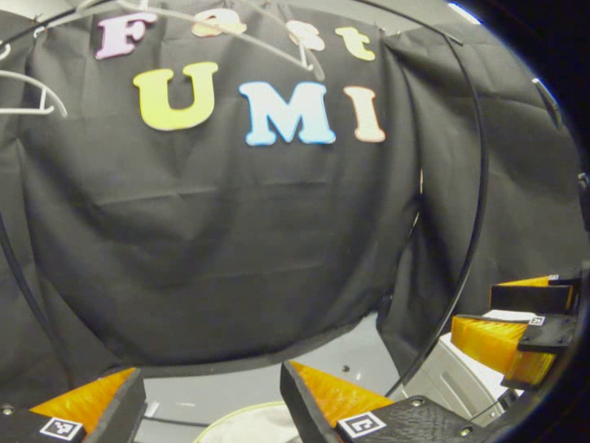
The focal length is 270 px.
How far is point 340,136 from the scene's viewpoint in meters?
0.894

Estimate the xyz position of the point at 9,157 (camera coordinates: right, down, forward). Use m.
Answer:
(-0.953, -0.309, 0.469)

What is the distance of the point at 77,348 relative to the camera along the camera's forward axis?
0.676 meters

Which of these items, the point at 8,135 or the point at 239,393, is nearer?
the point at 8,135

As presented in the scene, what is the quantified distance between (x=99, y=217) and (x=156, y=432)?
3.576ft

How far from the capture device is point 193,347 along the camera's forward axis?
941mm

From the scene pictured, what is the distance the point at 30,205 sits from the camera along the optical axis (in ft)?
1.858

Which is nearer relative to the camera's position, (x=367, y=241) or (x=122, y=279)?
(x=122, y=279)

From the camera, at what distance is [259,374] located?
1.036m

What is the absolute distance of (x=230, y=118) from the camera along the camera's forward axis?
797 millimetres

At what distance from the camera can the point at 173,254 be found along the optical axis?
2.672 feet

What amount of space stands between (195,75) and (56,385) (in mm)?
1497

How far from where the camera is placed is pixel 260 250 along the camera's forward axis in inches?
35.14

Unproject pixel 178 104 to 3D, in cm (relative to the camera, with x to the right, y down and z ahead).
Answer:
(-36.5, -47.9, 75.9)

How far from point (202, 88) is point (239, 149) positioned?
28.2 centimetres

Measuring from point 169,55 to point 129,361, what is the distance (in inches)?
61.80

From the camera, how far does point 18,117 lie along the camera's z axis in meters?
0.494

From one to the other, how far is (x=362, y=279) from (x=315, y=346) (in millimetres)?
409

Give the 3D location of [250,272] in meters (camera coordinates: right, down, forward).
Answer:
(-0.154, 0.207, 0.902)

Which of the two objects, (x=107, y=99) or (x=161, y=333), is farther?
(x=161, y=333)

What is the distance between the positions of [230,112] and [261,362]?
118.1 cm
